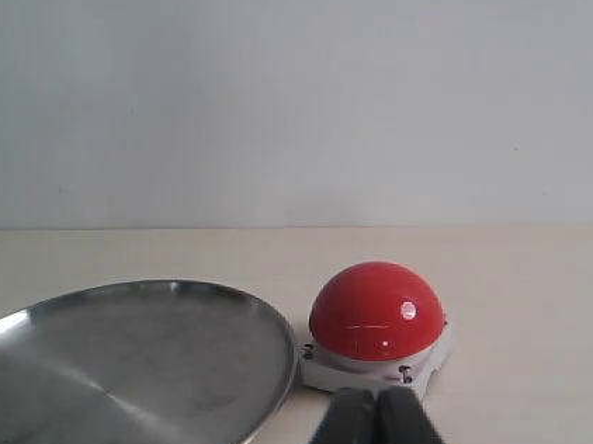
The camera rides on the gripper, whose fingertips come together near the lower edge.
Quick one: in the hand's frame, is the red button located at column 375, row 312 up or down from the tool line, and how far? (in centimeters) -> Down 12.5 centimeters.
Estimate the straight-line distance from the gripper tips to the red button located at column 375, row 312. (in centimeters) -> 33.0 centimeters.
